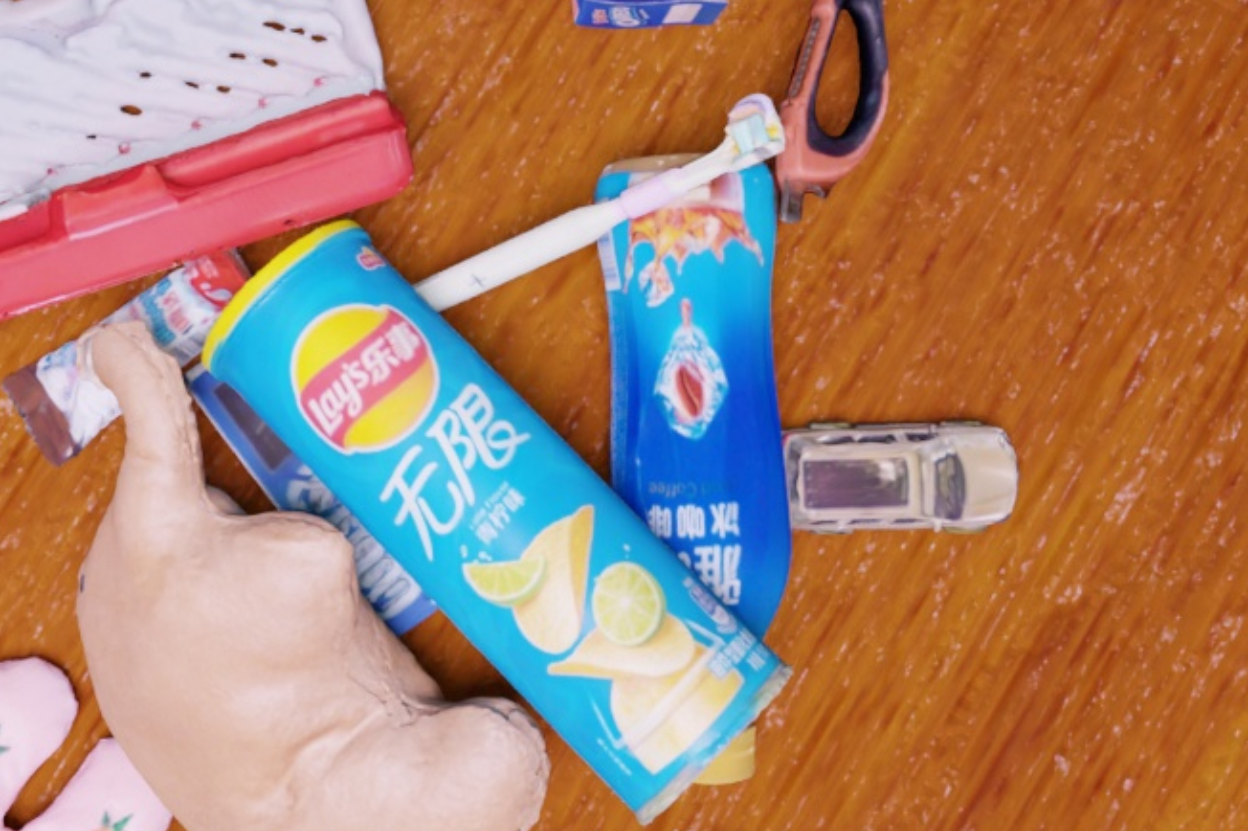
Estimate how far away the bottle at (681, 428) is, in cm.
62.5
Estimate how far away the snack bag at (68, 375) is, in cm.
63.5
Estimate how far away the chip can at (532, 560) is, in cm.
57.9
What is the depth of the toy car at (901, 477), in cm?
64.4
